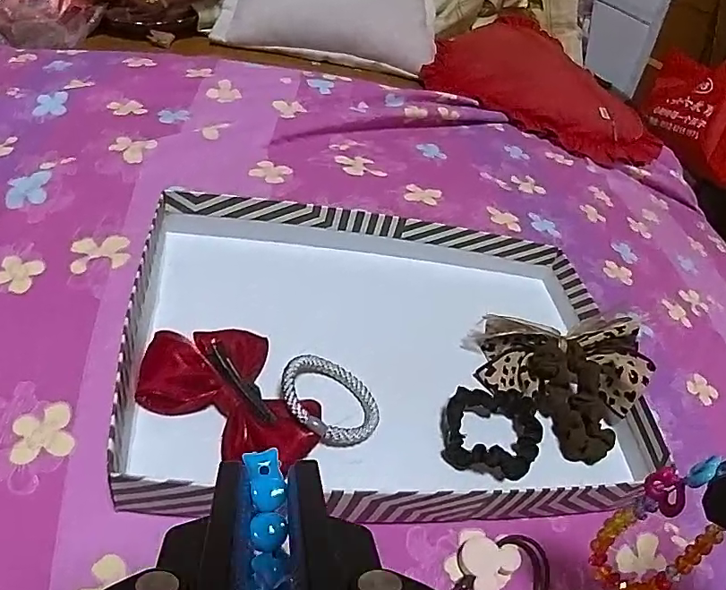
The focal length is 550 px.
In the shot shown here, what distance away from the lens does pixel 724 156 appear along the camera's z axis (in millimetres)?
1043

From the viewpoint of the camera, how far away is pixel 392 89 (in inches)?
28.06

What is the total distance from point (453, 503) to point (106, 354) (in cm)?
20.8

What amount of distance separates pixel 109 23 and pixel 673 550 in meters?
1.022

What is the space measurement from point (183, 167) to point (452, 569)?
0.374m

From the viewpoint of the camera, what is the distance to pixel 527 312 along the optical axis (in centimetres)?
43.2

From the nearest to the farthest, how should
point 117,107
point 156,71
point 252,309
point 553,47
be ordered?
point 252,309 < point 117,107 < point 156,71 < point 553,47

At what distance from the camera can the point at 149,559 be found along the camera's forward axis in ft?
0.703

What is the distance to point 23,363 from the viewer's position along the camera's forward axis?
0.884 ft

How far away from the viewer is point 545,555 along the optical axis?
0.894 ft

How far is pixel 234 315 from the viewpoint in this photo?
1.115 feet

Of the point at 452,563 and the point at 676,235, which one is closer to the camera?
the point at 452,563

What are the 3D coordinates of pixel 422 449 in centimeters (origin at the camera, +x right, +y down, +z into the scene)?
(3.6, 8.7, 30.4)

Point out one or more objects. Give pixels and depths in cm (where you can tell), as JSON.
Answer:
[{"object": "red bow", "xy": [199, 371], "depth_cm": 27.8}, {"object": "striped tray", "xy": [359, 222], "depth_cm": 40.8}, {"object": "blue bead bracelet", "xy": [266, 531]}, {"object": "silver hair tie", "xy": [328, 403]}, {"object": "leopard bow scrunchie", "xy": [565, 371], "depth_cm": 34.6}, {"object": "black scrunchie", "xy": [485, 439], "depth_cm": 32.2}]

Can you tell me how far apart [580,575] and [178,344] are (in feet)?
0.863

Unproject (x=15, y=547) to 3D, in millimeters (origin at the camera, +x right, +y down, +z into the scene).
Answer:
(-154, 114, 194)

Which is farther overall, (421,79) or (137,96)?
(421,79)

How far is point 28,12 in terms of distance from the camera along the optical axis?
0.683m
